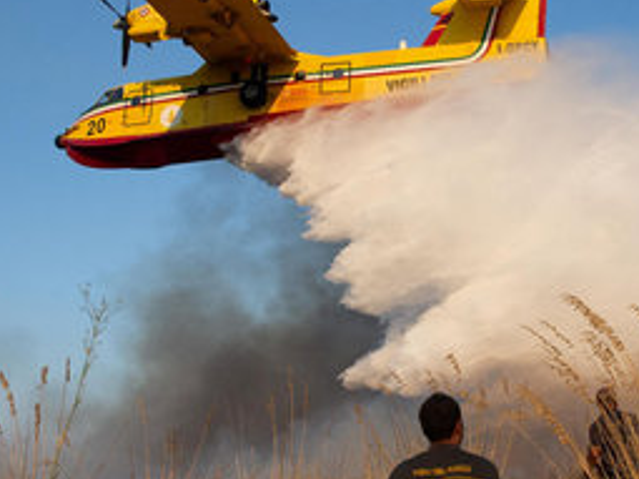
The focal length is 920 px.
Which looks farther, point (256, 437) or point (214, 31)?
point (214, 31)

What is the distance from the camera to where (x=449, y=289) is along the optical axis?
1273cm

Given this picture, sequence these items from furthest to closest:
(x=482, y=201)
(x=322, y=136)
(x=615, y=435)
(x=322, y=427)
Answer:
(x=322, y=136)
(x=482, y=201)
(x=322, y=427)
(x=615, y=435)

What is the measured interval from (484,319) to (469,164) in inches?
102

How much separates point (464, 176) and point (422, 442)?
16.2ft

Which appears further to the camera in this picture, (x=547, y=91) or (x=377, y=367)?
(x=547, y=91)

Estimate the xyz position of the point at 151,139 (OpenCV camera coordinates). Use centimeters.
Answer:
(-290, -179, 1697)

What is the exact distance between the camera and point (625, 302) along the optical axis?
1157 cm

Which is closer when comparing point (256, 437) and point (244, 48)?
point (256, 437)

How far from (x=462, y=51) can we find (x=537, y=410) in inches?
397

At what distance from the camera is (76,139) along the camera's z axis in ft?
57.6

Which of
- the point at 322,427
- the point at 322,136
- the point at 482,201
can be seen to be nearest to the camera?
the point at 322,427

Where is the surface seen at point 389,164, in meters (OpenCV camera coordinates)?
(1.08, -1.14, 13.86)

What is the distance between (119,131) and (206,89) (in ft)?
5.69

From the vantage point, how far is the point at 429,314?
12.2 meters

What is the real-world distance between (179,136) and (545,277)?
301 inches

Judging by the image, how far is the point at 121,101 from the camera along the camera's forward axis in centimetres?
1708

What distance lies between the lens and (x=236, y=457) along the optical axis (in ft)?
31.1

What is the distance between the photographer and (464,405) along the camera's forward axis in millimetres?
8661

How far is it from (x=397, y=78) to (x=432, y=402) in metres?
11.6

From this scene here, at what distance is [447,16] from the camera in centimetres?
1697

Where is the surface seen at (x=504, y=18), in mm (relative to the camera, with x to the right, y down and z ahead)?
(3122, -3720, 15114)

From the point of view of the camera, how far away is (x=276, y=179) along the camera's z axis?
15.9 metres
